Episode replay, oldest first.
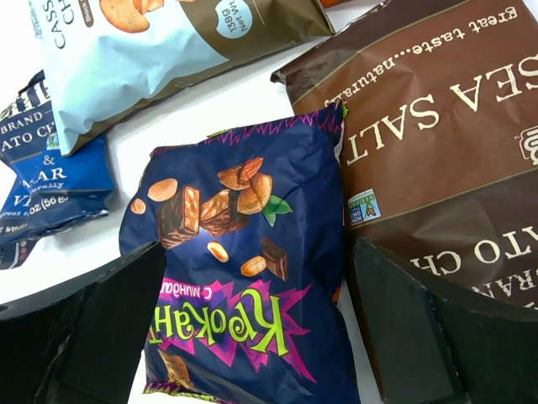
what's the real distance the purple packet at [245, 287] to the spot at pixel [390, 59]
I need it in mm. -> About 161mm
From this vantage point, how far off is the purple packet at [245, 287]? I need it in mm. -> About 214mm
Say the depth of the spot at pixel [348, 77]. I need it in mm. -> About 201mm
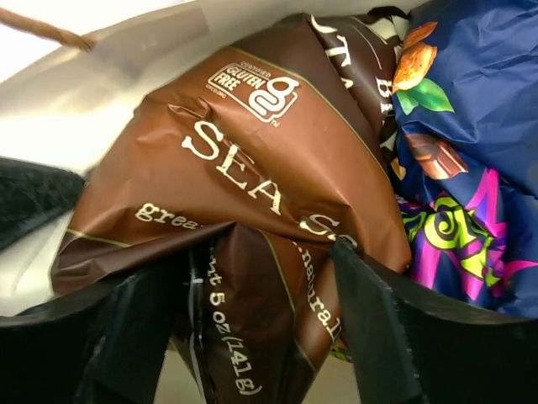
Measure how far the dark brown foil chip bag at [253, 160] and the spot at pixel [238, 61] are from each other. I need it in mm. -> About 42mm
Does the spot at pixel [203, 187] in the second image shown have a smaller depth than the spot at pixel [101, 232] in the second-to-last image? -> Yes
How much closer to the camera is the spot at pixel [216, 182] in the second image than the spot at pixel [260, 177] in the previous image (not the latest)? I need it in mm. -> 85mm
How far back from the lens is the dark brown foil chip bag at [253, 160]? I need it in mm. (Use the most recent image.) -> About 125mm
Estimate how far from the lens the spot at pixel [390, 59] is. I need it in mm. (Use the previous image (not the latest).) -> About 184mm
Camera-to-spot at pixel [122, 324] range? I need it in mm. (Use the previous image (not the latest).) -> About 106mm
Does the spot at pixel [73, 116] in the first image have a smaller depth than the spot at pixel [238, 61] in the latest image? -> No
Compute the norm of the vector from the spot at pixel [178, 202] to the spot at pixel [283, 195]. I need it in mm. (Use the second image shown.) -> About 39mm
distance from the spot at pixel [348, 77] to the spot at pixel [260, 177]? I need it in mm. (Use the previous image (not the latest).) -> About 81mm
